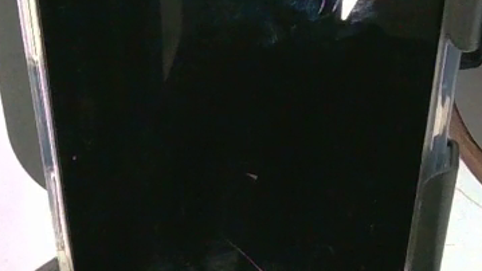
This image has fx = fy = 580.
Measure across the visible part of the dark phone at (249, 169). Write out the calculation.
True size ≈ 7.0 cm
Edge pixels: (55, 169), (419, 169)
Size in pixels = 419 − 55 = 364 px
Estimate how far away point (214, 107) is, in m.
0.10
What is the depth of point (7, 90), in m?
0.12
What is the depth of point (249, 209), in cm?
10.7
